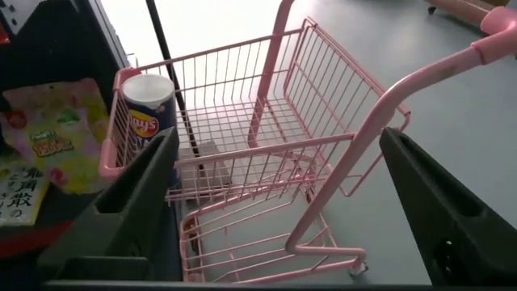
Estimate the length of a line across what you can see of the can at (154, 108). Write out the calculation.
Real size ≈ 6.4 cm
Edges: (130, 115), (174, 103)
Apparent size = √((174 − 130)² + (115 − 103)²) = 46 px
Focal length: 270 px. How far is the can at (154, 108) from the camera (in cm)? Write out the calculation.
Depth = focal length × real size ÷ apparent size = 270 × 6.4 ÷ 46 = 37.6 cm
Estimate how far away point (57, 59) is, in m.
0.567
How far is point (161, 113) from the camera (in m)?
0.388
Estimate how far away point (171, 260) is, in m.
0.914
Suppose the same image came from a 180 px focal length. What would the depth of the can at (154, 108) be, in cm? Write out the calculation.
Depth = focal length × real size ÷ apparent size = 180 × 6.4 ÷ 46 = 25.0 cm
